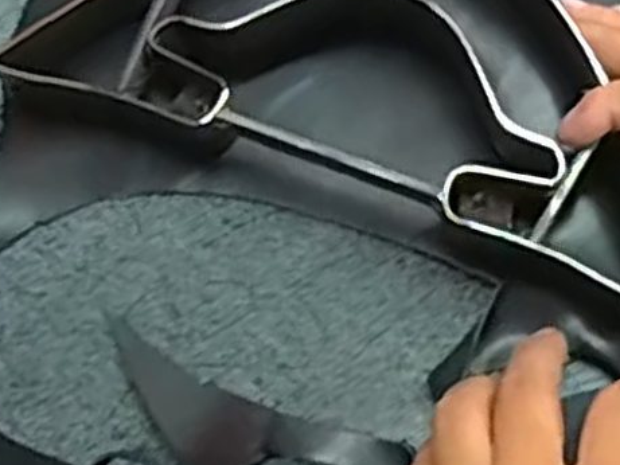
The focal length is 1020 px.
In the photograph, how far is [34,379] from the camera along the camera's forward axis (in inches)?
15.04

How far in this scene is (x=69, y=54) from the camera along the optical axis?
1.331 feet

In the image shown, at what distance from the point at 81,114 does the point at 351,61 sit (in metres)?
0.112

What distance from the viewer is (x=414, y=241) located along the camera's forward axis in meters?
0.390

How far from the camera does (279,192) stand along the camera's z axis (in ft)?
1.321

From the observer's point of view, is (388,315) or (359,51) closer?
(388,315)

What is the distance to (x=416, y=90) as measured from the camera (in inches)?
16.39

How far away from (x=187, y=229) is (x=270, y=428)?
0.085m

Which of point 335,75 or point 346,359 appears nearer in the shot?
point 346,359

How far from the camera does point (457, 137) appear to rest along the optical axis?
0.407 m

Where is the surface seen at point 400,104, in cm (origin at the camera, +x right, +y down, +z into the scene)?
(3.7, -5.3, 41.5)

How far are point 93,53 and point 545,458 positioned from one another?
0.768ft

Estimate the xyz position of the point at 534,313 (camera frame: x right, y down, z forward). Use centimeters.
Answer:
(8.5, 3.1, 38.0)

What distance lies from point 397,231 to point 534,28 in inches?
3.97

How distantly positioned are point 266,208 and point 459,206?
78 mm

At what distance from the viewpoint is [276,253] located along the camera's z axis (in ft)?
1.292

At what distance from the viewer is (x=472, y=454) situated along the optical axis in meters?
0.314

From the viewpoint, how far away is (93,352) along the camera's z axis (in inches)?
15.16

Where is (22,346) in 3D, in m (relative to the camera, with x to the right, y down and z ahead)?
(-0.107, 0.042, 0.387)

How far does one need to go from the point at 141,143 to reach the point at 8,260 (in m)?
0.068
